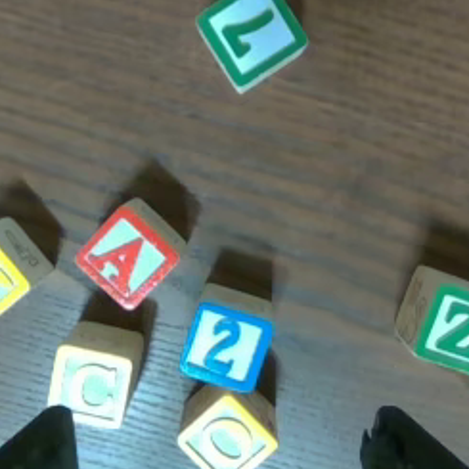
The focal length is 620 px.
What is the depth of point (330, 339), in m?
0.262
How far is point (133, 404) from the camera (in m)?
0.270
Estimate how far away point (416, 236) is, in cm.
25.4
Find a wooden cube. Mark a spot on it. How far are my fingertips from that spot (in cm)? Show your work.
Where the fingertips would meet: at (208, 443), depth ≈ 9.5 cm
Wooden cube: at (98, 358), depth ≈ 23.6 cm
Forward = object depth - fingertip depth = 23.6 - 9.5 = 14.1 cm
Right of the fingertips ≈ -4.3 cm
Down from the fingertips ≈ 1.8 cm
Distance = sqrt(forward^2 + right^2 + down^2) = sqrt(14.1^2 + (-4.3)^2 + 1.8^2) = 14.9 cm
